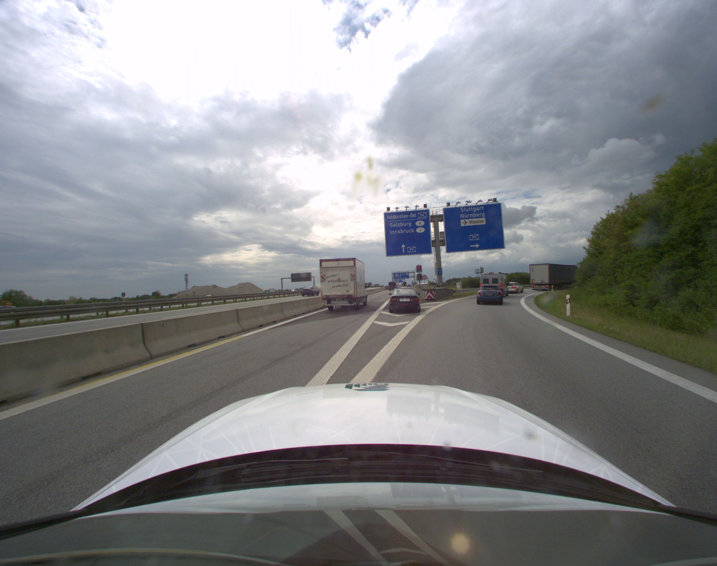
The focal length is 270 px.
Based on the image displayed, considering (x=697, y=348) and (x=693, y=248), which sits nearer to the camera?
(x=697, y=348)

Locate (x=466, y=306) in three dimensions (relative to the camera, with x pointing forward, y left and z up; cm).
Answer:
(1756, -673, -162)

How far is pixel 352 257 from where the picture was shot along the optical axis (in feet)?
49.9

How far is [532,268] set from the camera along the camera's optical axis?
40.5m

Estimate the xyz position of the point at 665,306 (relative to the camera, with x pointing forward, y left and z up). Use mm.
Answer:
(10510, -11851, -957)

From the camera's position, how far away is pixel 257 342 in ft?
24.9

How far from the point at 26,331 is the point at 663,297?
88.4ft

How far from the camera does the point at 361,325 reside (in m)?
10.3

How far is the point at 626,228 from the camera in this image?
55.6ft

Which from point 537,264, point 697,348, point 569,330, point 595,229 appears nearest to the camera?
point 697,348

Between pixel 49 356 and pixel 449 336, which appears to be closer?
pixel 49 356

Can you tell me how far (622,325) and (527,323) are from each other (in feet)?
8.44

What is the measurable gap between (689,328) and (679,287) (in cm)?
313

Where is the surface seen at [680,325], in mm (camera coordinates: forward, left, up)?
(8956, -10566, -1457)

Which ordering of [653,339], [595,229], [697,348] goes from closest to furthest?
1. [697,348]
2. [653,339]
3. [595,229]

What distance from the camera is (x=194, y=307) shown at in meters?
24.6

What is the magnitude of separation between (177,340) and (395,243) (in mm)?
29181

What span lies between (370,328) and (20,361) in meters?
7.71

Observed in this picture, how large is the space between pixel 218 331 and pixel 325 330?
3.36 m

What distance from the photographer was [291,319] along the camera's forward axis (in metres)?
12.8

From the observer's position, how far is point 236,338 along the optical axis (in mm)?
8203

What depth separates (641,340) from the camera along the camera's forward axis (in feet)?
21.2

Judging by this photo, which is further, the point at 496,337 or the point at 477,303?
the point at 477,303
